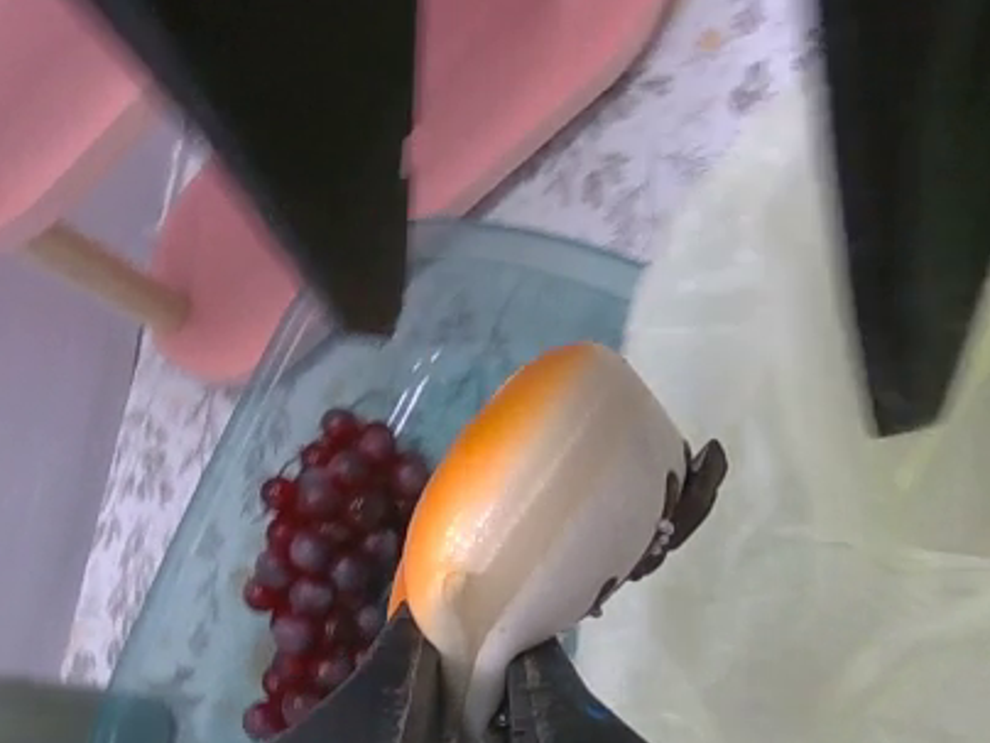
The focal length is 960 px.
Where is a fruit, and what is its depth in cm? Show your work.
Position in the image: (542, 506)
Opposite edges: (437, 648), (650, 395)
Apparent size = √((650 - 437)² + (648 - 395)²) = 331 px
True size ≈ 4.0 cm
Depth = focal length · true size / apparent size = 960 · 4.0 / 331 = 11.6 cm
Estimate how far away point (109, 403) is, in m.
0.67
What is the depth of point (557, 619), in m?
0.12
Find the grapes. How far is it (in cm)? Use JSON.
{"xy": [322, 579], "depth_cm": 46.2}
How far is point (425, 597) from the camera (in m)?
0.12
